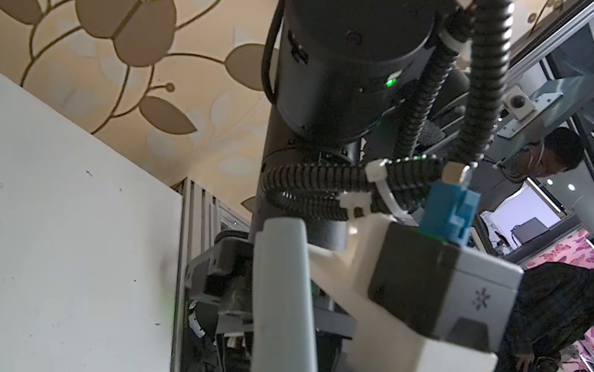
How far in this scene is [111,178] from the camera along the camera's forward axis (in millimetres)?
648

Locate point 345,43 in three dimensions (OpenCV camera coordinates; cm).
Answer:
(1.9, -5.4, 16.5)

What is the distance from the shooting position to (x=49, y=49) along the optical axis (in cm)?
65.2

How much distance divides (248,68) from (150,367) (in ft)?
1.58

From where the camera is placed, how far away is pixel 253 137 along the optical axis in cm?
81.1

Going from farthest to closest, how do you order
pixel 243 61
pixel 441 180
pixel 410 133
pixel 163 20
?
pixel 243 61, pixel 163 20, pixel 410 133, pixel 441 180

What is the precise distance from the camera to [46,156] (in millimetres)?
566

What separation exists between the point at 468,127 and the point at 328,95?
0.224 ft

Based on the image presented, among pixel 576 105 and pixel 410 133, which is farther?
pixel 576 105

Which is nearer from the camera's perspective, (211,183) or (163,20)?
(163,20)

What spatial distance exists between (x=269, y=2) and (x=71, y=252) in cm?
46.6

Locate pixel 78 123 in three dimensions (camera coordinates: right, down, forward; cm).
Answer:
(-40.3, -10.7, 72.8)

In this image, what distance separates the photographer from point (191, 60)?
702mm

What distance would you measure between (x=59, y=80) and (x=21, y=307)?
411mm

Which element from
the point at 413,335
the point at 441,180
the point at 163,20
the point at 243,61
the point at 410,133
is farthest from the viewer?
the point at 243,61

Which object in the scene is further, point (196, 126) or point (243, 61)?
point (196, 126)

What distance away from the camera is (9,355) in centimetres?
38.1

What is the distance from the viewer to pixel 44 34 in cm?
63.8

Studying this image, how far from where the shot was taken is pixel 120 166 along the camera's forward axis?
26.81 inches

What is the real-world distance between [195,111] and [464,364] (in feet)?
2.33

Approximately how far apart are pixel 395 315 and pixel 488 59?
0.07 m

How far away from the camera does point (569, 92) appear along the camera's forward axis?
2.469 feet

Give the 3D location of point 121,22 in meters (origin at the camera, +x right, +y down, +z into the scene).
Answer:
(-0.287, -0.248, 0.650)
